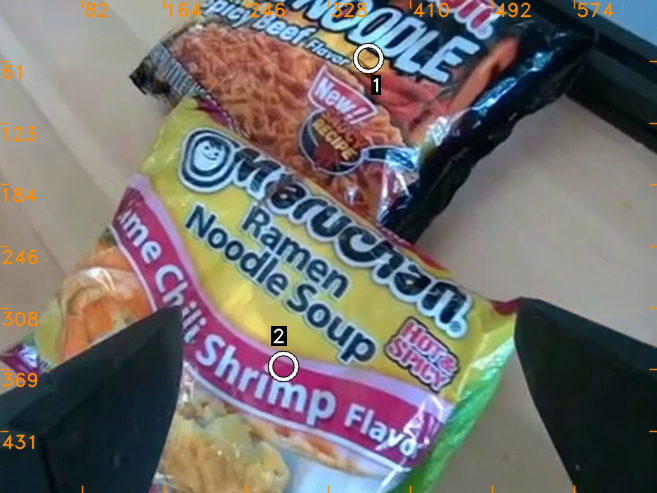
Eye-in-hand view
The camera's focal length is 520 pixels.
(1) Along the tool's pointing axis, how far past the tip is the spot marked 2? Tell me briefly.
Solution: About 2.4 centimeters.
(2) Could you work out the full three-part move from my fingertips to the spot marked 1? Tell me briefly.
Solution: Move the gripper 1.5 centimeters to the right, 5.4 centimeters up and 9.5 centimeters forward.
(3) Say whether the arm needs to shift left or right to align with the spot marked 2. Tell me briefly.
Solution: Left!
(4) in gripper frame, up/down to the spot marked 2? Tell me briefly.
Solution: Roughly 2.4 centimeters down.
